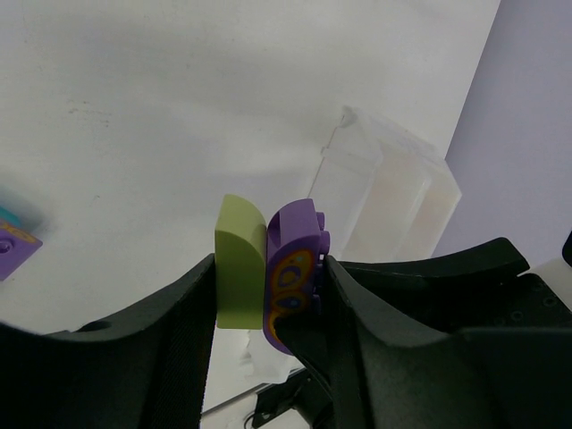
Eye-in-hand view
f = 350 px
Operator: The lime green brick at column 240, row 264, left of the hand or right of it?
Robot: left
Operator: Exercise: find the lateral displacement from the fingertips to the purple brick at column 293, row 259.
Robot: right: 0.9 centimeters
